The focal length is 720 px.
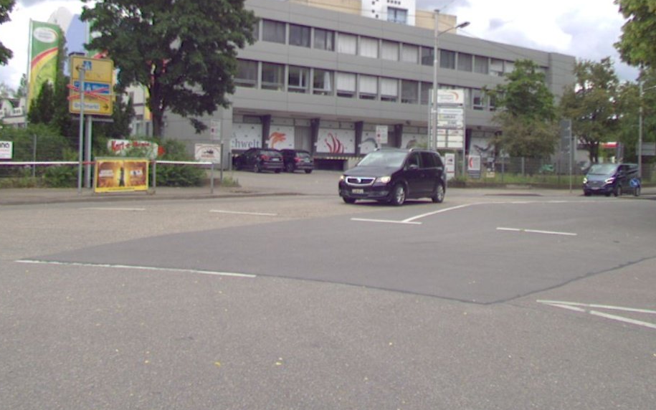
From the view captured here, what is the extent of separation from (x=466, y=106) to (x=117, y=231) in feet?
105

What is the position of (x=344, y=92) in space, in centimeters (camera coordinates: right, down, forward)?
(129, -881, 5729)

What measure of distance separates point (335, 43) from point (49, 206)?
4189 centimetres

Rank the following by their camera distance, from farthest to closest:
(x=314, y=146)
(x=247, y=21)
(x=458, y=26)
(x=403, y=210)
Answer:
1. (x=314, y=146)
2. (x=458, y=26)
3. (x=247, y=21)
4. (x=403, y=210)

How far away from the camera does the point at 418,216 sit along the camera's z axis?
17.0 meters

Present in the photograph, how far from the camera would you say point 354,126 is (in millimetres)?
61895

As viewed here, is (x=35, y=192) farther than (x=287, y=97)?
No

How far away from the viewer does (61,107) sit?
23450mm

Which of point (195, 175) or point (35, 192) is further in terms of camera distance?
point (195, 175)

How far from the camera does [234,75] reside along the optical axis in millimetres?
26308

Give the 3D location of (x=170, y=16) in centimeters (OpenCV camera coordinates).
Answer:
(-554, -640, 2437)

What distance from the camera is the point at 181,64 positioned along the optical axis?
2559cm

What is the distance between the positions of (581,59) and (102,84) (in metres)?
44.4

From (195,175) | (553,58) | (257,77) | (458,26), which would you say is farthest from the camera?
(553,58)

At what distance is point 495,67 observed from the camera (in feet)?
229

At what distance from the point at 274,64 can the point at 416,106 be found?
52.0 ft

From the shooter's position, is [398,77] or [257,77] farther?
[398,77]

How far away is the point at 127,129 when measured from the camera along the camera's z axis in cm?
2510

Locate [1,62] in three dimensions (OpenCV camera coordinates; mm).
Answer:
(-9979, -4213, 21160)

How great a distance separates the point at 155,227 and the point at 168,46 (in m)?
16.7

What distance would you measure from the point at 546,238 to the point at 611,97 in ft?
150

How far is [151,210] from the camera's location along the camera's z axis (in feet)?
52.8

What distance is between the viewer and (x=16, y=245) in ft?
32.1
